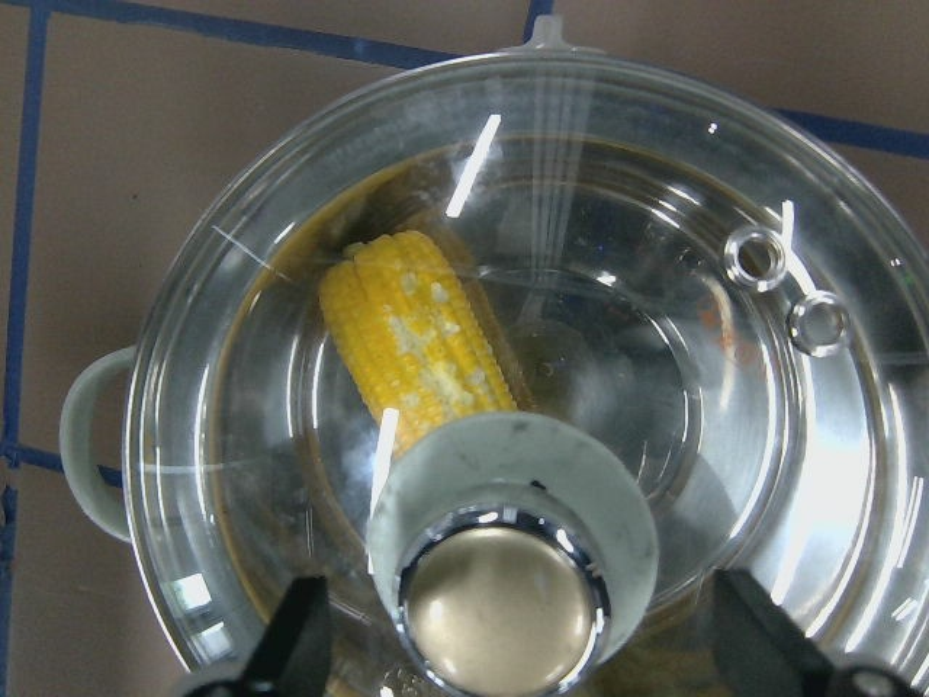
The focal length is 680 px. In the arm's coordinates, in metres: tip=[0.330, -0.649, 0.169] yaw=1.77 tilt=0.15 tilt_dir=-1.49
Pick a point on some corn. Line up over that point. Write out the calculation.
Corn: pixel (408, 334)
Going straight down, the gripper lands at: (517, 591)
Error right in the picture ≈ -0.043 m
Error up in the picture ≈ 0.057 m
Picture right, in the arm's axes = (cos(yaw), sin(yaw)) = (cos(1.77), sin(1.77)) = (-0.198, 0.980)
Picture up, in the arm's axes = (-sin(yaw), cos(yaw)) = (-0.980, -0.198)
Move = error right × picture right + error up × picture up = -0.043 × (-0.198, 0.980) + 0.057 × (-0.980, -0.198) = (-0.047, -0.053) m
New position = tip + move = (0.330, -0.649) + (-0.047, -0.053) = (0.283, -0.702) m
Length of the move = √((-0.047)² + (-0.053)²) = 0.071 m
Lined up to begin with (within 0.02 m)? 0.071 ≥ 0.02, so no
